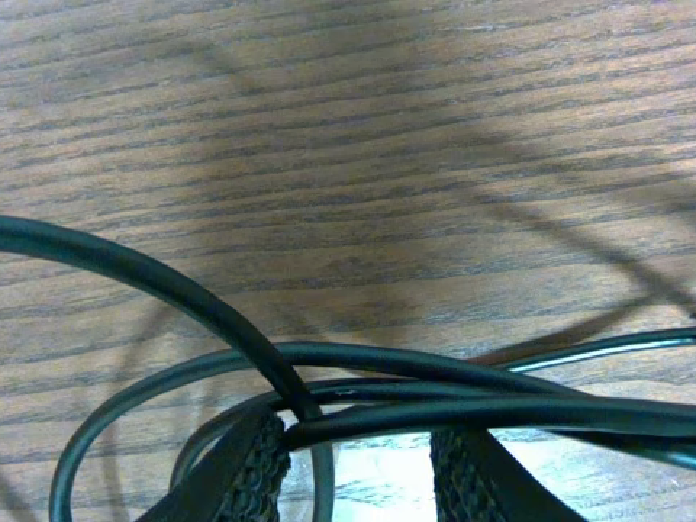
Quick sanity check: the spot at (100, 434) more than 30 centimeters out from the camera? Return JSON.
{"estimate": false}
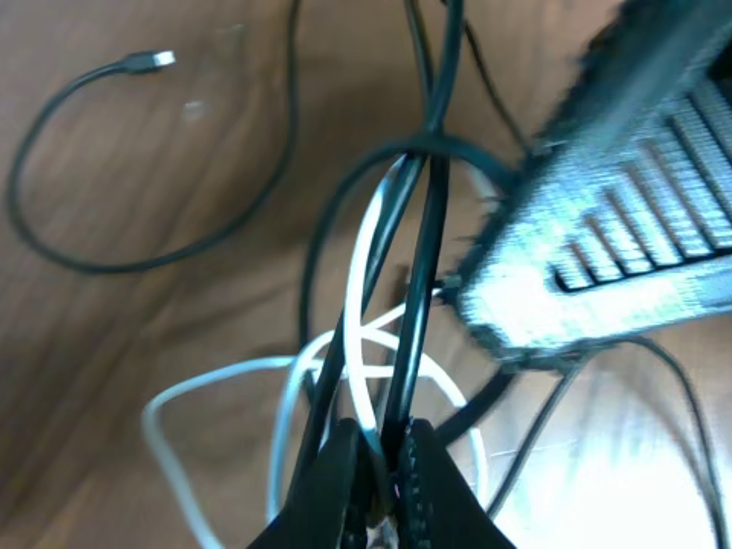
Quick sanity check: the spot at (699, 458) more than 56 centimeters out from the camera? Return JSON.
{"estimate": false}
